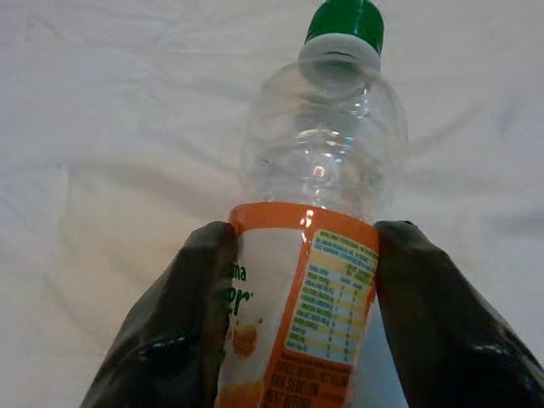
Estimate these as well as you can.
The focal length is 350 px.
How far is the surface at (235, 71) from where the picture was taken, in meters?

The estimated depth of the surface at (235, 71) from the camera is 0.188 m.

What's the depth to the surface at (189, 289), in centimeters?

The distance between the lens and the surface at (189, 289) is 6.6 cm.

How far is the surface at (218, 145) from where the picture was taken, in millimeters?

Measured from the camera, the surface at (218, 145) is 160 mm away.

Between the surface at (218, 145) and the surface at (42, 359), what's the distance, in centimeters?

Between the surface at (218, 145) and the surface at (42, 359), the distance is 10.5 cm.

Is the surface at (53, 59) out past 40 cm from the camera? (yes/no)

no

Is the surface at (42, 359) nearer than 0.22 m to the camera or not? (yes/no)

yes

